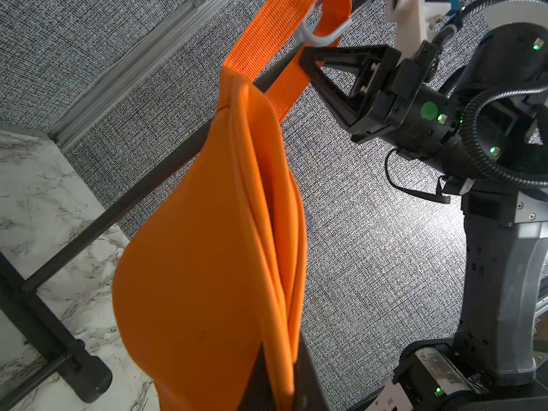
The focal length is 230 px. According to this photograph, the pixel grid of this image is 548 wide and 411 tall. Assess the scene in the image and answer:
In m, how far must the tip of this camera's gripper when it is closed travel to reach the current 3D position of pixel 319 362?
0.64

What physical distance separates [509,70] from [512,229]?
0.14 metres

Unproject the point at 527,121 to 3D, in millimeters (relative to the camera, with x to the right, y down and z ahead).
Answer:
(230, -72, 204)

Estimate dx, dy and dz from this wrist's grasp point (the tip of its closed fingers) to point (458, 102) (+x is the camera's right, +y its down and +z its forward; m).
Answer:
(0.166, -0.140, 0.114)

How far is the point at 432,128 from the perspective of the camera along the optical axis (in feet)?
0.70

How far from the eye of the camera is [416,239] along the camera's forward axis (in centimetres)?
57.0

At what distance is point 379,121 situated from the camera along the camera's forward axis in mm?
212

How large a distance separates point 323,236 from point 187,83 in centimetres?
46.7

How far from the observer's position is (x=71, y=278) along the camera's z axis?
0.36m

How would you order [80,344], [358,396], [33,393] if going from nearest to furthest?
1. [33,393]
2. [80,344]
3. [358,396]

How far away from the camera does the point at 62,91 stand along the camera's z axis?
1.549 feet

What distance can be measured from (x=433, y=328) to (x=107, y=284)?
0.77 meters

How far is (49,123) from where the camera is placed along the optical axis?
0.51 m

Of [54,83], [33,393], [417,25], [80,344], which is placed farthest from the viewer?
[54,83]

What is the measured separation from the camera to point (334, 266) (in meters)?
0.58

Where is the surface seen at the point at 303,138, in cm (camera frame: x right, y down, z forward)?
(7.2, -14.8, 54.8)

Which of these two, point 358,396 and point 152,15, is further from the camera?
point 358,396

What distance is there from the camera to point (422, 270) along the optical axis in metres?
0.58

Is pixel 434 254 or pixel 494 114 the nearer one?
pixel 494 114

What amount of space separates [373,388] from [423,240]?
408 mm

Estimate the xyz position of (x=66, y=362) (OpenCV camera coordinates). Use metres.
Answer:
(-0.255, 0.181, 0.284)

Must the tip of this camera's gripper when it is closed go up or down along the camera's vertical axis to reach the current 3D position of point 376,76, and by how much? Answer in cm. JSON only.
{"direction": "up", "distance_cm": 15.9}

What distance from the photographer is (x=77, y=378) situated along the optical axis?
28.7cm

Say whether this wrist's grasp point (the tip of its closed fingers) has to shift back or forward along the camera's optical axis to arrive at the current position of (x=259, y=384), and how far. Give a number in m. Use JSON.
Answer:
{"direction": "back", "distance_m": 0.035}

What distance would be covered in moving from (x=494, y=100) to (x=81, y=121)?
2.360 ft

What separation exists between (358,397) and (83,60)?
0.98 meters
